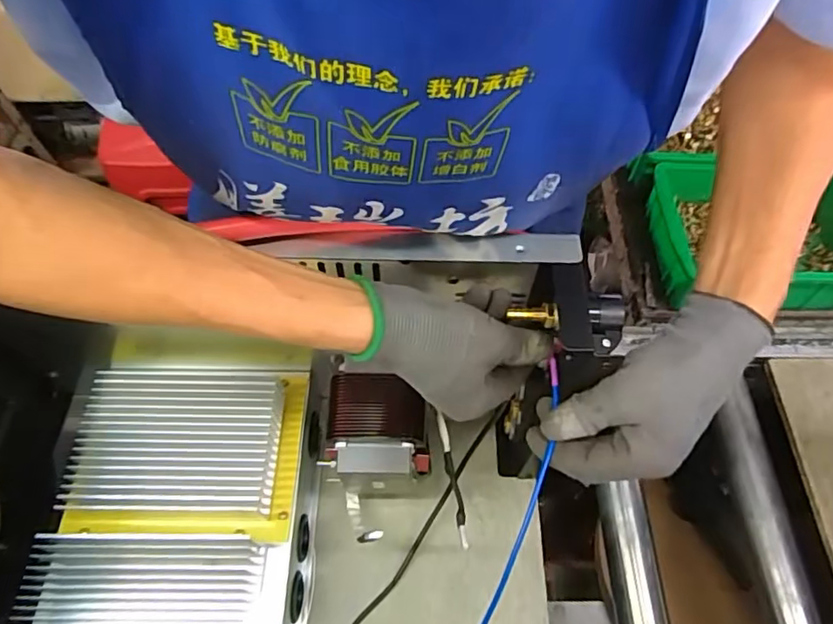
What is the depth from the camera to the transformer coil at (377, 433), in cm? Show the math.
Opposite edges: (376, 374), (376, 495)
Actual size across the line of sight ≈ 11.4 cm
Size in pixels = 495 - 374 = 121 px
Focal length ≈ 570 px
Distance = focal length * actual size / size in pixels = 570 * 11.4 / 121 = 53.7 cm
